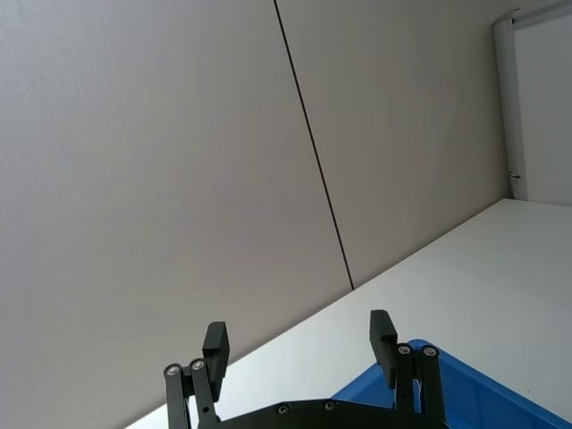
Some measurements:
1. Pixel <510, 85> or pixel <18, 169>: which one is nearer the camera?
Pixel <18, 169> is the nearer one.
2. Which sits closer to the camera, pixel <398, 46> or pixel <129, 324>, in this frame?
Pixel <129, 324>, by the look of it.
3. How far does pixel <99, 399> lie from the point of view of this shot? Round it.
Maybe 0.45 m.
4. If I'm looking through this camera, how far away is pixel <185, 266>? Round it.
Close to 0.48 m.
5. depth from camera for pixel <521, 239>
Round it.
0.60 m, roughly.
